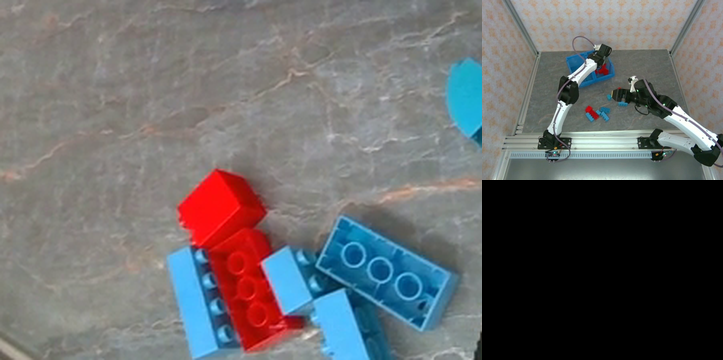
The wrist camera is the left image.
Query: Say the depth of the spot at column 447, row 312. (in meters) Digits only.
Result: 0.334
Query: how far is the spot at column 8, row 51 from the spot at column 447, row 312 in real life
(in meters) Digits only.
Result: 0.458
Query: Give me the difference in range between the spot at column 8, row 51 and the spot at column 266, row 98, the first being farther. (in meters) Digits only.
Result: 0.172
